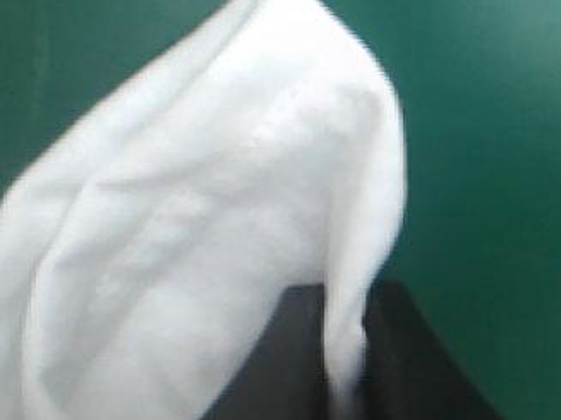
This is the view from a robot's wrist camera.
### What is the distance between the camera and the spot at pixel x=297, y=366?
9.6 centimetres

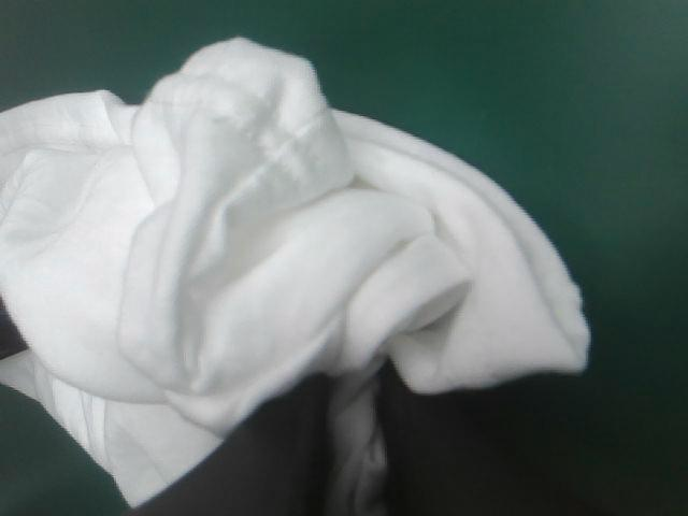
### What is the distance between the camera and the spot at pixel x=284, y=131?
9.1 centimetres

